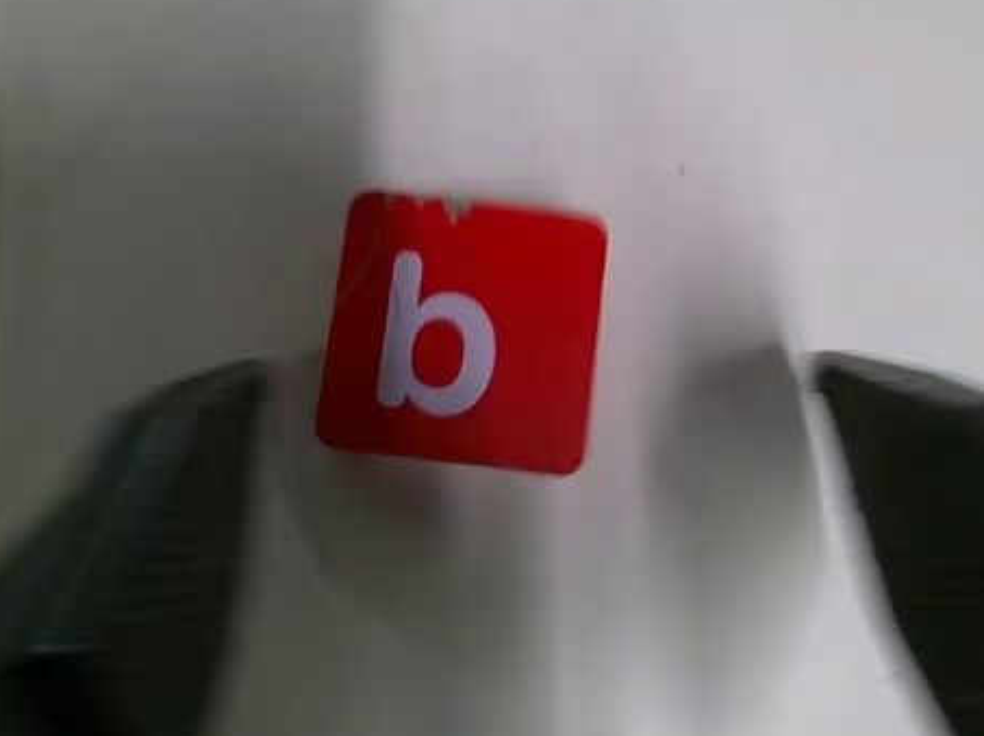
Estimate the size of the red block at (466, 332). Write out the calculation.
Physical size ≈ 3.0 cm
Opposite edges: (333, 317), (594, 347)
Size in the image = √((594 - 333)² + (347 - 317)²) = 263 px
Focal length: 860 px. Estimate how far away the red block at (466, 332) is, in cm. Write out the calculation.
Distance = focal length × physical size / size in the image = 860 × 3.0 / 263 = 9.8 cm
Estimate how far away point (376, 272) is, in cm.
9.8
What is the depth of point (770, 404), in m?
0.107
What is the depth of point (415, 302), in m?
0.098
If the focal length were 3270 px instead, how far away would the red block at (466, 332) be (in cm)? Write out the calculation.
Distance = focal length × physical size / size in the image = 3270 × 3.0 / 263 = 37.3 cm
